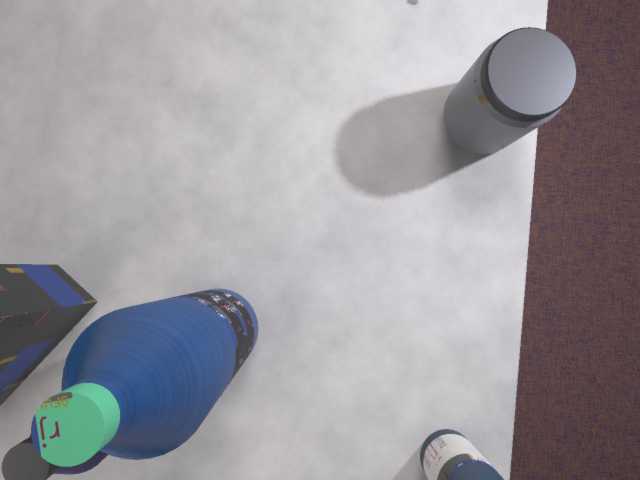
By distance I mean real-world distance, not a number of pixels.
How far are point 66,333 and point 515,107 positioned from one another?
0.495 metres

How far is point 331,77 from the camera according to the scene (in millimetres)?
520

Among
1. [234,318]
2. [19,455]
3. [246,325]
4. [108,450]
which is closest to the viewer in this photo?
[108,450]

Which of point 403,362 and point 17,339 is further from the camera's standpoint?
point 403,362

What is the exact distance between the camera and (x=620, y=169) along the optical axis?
1393 millimetres

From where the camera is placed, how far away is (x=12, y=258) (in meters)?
0.500

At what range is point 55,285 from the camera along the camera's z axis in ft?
1.488

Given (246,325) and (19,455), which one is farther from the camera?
(246,325)

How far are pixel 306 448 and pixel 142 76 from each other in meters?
0.445

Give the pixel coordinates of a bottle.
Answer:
[145, 377]

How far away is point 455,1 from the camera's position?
529 mm

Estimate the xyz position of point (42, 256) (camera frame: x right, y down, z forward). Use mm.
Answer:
(-301, 18, 501)

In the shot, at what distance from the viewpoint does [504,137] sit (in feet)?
1.472

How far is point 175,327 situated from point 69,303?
24.1cm

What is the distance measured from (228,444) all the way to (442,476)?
221 millimetres

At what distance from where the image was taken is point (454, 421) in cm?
50.0

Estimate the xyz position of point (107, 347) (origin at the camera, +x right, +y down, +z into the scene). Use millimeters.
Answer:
(-108, 55, 236)

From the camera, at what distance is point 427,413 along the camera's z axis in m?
0.500
